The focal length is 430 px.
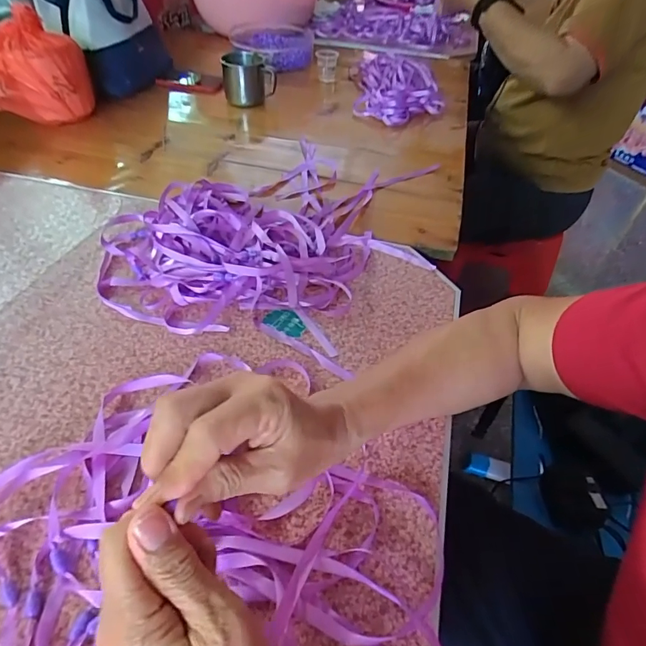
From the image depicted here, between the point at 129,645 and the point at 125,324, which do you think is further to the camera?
the point at 125,324

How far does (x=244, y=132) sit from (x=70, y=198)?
1.009 feet

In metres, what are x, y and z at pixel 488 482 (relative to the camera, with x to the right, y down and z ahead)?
(0.410, 0.396, 1.077)

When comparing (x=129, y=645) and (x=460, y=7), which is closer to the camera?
(x=129, y=645)

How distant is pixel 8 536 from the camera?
308 millimetres

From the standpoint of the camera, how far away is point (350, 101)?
2.852ft

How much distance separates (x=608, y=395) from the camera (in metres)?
0.306

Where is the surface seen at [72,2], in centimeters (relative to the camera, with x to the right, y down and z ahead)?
(-44.9, -57.5, 77.7)

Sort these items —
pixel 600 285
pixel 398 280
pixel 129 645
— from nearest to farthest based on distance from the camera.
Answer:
pixel 129 645, pixel 398 280, pixel 600 285

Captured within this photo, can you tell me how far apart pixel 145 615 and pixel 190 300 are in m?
0.319

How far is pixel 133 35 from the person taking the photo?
0.837m

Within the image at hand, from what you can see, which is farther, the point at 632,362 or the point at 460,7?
the point at 460,7

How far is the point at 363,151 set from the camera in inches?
28.24

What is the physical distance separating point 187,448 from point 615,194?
2185mm

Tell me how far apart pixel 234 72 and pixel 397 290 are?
0.577 meters

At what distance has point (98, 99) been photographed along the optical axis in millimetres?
815

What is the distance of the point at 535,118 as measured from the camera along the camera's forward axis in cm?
87.3

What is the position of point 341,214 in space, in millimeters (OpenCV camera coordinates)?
(25, -148, 592)

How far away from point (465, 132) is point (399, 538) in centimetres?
71.7

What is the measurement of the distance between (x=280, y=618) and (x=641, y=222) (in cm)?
216.0

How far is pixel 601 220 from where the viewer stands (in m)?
1.872

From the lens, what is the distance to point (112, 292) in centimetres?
48.4

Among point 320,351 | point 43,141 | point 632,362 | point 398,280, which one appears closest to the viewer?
point 632,362
